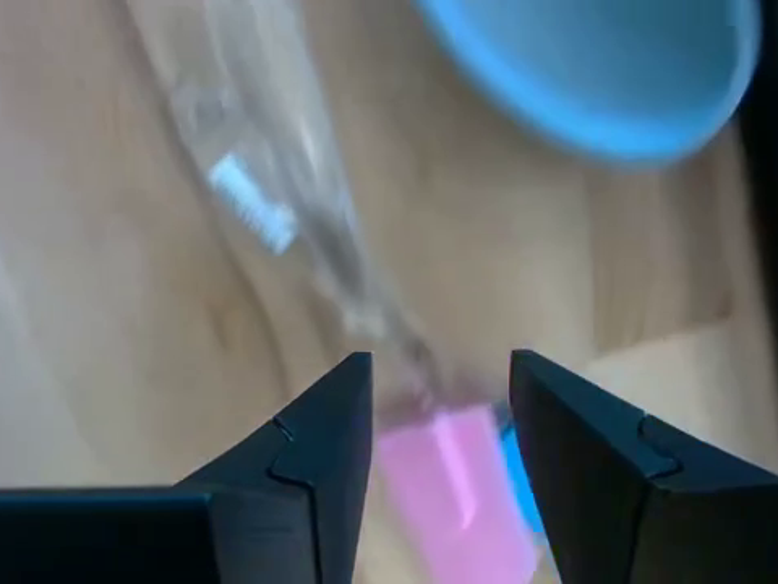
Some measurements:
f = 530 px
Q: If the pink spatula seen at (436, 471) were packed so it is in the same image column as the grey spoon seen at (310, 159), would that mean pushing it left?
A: Yes
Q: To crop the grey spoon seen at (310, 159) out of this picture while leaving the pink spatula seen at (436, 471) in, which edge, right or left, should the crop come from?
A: Left
